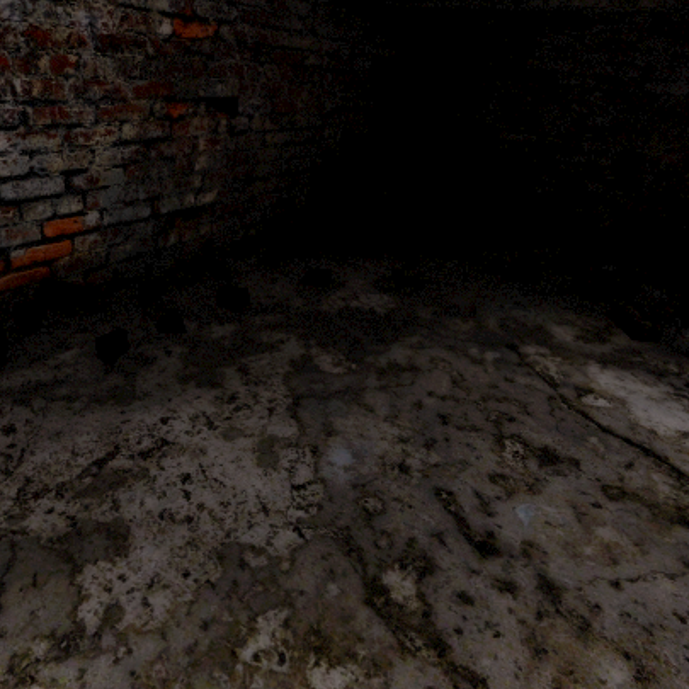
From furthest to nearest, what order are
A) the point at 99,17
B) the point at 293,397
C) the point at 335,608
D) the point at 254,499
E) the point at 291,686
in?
the point at 99,17
the point at 293,397
the point at 254,499
the point at 335,608
the point at 291,686

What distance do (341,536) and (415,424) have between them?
0.61m

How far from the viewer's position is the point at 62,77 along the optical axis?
2.11 m

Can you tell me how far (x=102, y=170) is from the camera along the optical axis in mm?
2428

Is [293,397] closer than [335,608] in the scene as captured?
No

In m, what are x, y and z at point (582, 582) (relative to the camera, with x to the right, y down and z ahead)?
(0.58, 0.59, 1.45)

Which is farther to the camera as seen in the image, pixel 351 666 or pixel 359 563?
pixel 359 563

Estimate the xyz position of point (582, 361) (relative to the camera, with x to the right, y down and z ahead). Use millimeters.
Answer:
(1047, 71, 2570)

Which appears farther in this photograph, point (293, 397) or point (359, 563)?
point (293, 397)

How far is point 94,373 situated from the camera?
78.0 inches

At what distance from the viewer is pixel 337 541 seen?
4.75 ft

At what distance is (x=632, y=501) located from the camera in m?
1.76

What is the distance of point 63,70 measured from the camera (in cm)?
211

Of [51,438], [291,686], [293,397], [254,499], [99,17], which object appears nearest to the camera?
[291,686]

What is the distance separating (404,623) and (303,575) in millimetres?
251

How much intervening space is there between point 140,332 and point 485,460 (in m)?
1.49

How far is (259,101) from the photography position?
3.20 metres

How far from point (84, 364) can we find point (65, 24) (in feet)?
4.54

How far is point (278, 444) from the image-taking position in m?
1.76

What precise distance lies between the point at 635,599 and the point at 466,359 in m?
1.17

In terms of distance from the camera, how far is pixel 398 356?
7.87 feet

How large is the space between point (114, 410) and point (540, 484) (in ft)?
4.59

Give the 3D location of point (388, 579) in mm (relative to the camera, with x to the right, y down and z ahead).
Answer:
(99, 571, 1370)
